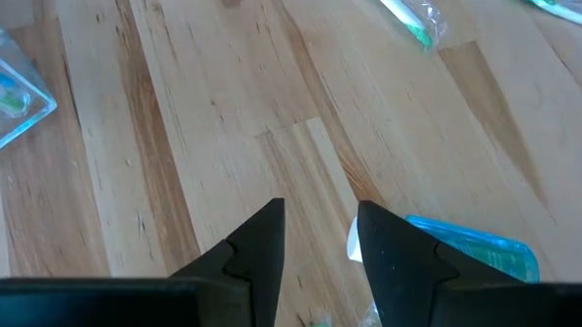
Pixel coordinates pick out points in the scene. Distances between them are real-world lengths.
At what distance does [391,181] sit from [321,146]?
45mm

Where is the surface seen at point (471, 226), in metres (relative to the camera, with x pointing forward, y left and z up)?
(0.179, -0.102, -0.035)

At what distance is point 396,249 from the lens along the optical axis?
0.076 m

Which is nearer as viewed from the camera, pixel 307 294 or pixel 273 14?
pixel 307 294

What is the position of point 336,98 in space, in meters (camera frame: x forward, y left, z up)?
(0.199, -0.028, 0.040)

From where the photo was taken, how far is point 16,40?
0.197 metres

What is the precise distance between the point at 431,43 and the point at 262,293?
0.691 feet

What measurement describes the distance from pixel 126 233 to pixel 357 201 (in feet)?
0.411

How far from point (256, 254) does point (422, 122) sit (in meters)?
0.164

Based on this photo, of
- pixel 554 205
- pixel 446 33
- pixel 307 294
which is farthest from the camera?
pixel 446 33

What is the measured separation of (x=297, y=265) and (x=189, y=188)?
72mm

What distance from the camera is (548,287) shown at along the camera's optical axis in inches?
1.45

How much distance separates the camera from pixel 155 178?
6.94 inches

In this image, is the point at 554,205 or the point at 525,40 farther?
the point at 525,40

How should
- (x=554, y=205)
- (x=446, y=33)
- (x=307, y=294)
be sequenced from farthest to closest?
(x=446, y=33)
(x=554, y=205)
(x=307, y=294)

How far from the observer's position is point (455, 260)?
0.065 metres

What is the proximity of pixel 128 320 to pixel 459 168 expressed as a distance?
195mm

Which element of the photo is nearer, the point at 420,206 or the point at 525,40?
the point at 420,206

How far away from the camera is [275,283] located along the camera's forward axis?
8.3 centimetres

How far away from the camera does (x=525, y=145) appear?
198 millimetres

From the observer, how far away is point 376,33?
8.54 inches

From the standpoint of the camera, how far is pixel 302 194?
0.587 feet

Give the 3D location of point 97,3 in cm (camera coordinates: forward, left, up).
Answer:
(21.0, 12.9, 10.6)
